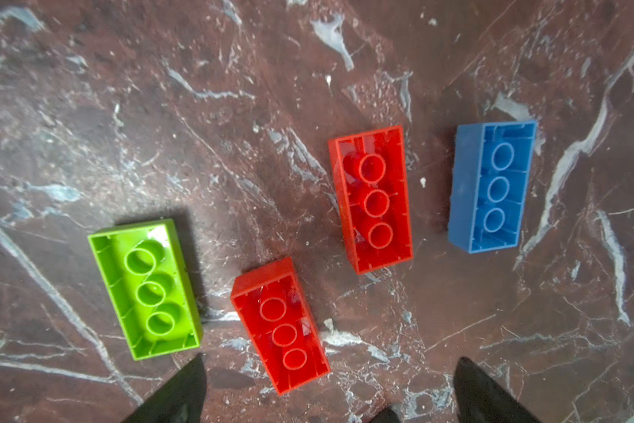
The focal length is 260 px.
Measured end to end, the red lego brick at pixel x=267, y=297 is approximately seven centimetres.
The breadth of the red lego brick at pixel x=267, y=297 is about three centimetres.
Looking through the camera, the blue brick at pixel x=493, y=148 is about thirteen centimetres away.
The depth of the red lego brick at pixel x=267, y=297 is thirteen centimetres.
